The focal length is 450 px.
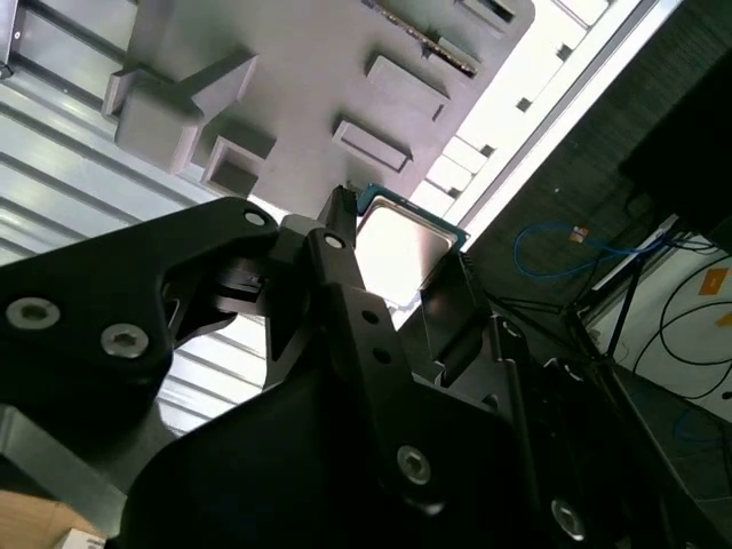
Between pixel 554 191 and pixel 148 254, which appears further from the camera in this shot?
pixel 554 191

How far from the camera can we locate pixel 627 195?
127.6 centimetres

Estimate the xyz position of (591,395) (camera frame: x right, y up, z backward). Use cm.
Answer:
(5.5, -3.0, -10.9)

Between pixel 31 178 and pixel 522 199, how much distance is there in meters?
1.19

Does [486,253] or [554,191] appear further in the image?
[486,253]

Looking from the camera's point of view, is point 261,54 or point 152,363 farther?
point 261,54

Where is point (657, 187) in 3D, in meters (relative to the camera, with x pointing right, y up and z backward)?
(0.740, 0.216, -1.136)

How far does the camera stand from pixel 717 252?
1.20 m

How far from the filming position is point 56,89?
0.31 metres

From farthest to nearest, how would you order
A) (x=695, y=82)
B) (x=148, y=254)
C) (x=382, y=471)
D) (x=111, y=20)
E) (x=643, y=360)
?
(x=643, y=360) → (x=695, y=82) → (x=111, y=20) → (x=148, y=254) → (x=382, y=471)

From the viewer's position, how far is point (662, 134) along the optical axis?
1151mm

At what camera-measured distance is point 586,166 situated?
1.24m

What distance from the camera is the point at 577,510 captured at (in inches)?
2.75

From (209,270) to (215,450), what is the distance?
1.90 inches

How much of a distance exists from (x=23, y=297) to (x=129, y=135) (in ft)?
0.47

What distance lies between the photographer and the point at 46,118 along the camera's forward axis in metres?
0.33

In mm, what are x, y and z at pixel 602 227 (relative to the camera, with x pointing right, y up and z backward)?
(702, 133, -1333)

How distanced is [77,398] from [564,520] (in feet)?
0.24

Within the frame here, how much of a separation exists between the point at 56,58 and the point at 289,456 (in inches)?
13.94

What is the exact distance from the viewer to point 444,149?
0.33 meters

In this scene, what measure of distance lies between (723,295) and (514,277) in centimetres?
57.9

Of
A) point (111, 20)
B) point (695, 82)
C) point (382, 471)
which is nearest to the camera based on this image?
point (382, 471)

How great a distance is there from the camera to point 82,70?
307 millimetres
